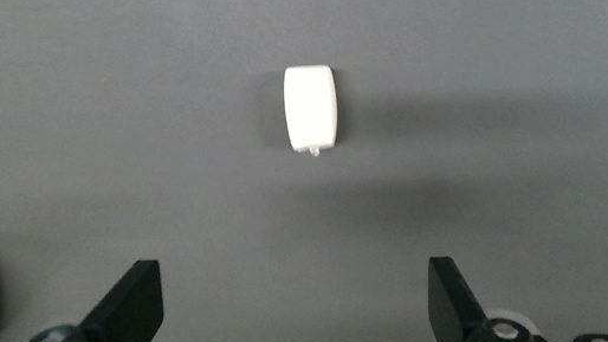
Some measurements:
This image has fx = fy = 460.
Operator: What distance is the bun at (311, 109) from the robot's fingertips?
(a) 0.187 m
(b) 0.331 m
Robot: a
